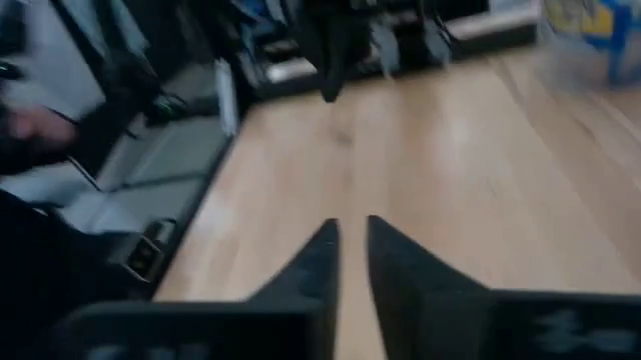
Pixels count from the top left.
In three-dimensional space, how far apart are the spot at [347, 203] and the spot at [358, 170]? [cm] 6 cm
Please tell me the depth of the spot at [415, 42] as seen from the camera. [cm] 60 cm
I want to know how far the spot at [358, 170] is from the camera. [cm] 45 cm
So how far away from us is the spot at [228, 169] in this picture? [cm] 55 cm
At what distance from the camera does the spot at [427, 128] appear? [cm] 47 cm
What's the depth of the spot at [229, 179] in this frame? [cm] 52 cm
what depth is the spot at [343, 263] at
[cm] 34 cm
